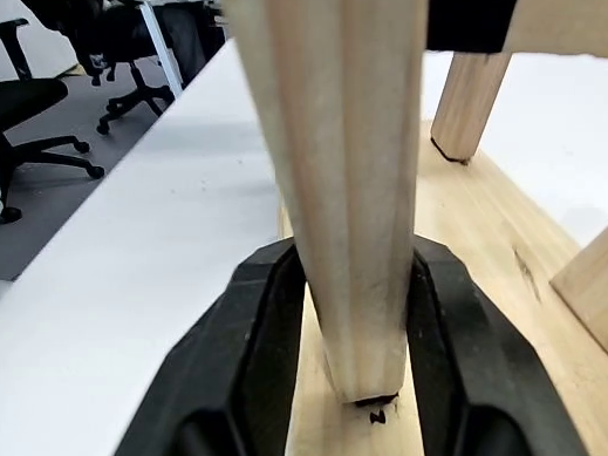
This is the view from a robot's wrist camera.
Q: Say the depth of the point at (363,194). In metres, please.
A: I'd estimate 0.061 metres.
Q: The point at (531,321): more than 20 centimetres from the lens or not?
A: No.
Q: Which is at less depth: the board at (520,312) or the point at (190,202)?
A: It looks like the board at (520,312) is nearer.
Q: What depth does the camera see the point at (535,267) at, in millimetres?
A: Depth: 167 millimetres.
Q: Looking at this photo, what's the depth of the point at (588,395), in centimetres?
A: 11.7 centimetres from the camera.
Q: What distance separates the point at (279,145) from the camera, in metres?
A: It's roughly 0.058 metres from the lens.
